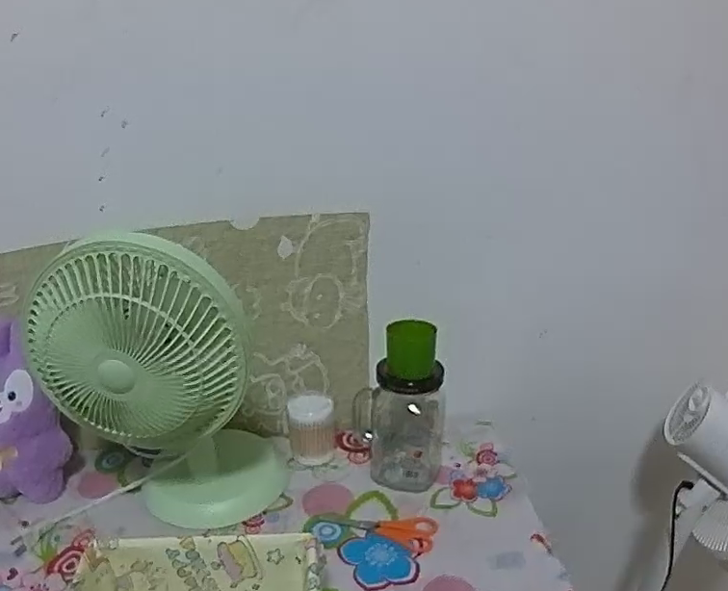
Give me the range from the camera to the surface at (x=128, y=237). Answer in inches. about 17.8 in
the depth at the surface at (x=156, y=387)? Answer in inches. about 18.7 in
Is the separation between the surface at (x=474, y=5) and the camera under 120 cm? yes
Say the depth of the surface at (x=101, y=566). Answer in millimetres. about 421 mm
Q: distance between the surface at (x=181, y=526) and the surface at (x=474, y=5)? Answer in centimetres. about 66.2 cm
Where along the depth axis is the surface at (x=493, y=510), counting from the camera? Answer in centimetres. about 60.5 cm
